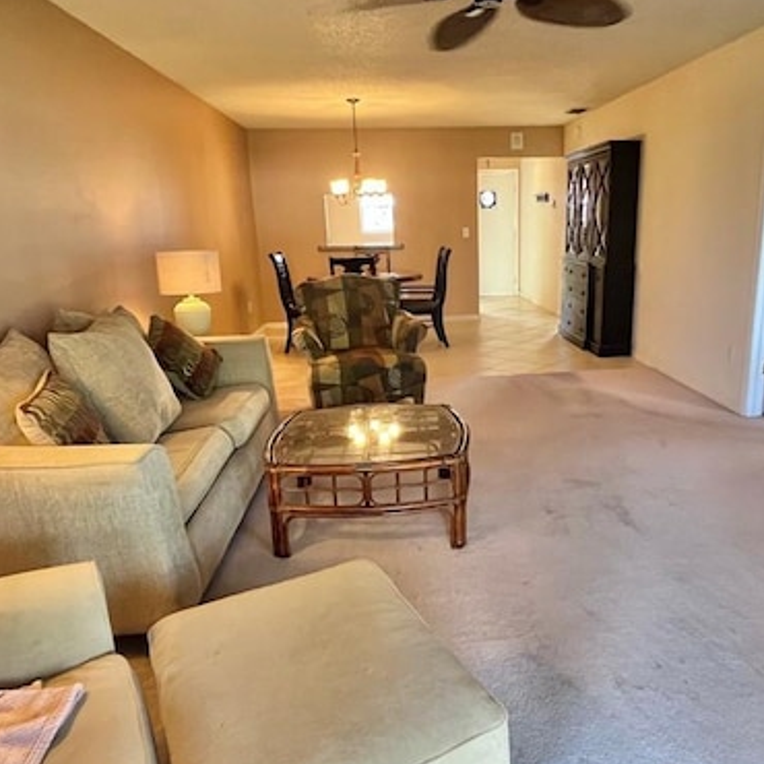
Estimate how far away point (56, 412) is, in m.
2.172
